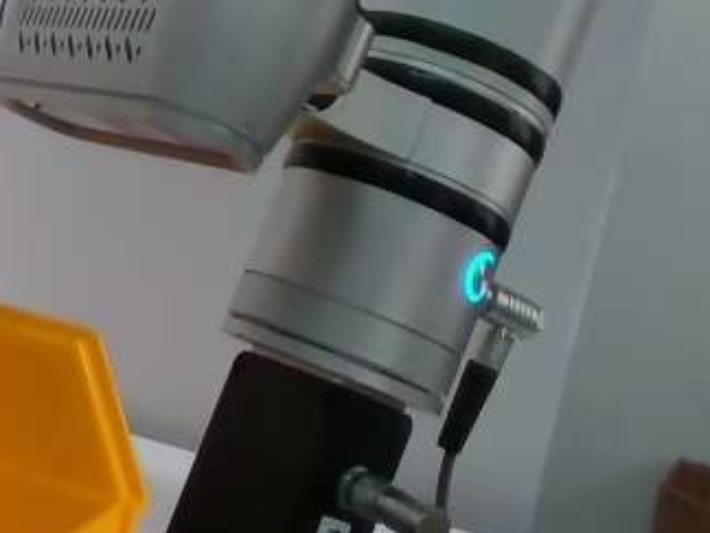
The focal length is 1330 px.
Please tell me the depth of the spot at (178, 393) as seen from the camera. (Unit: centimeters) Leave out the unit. 87.6
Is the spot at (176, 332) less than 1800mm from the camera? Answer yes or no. Yes.
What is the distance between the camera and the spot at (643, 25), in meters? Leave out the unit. 0.837
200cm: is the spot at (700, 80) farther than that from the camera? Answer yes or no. Yes.
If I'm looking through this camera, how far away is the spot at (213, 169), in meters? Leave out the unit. 0.862
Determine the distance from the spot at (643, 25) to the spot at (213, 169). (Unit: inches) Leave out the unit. 11.1
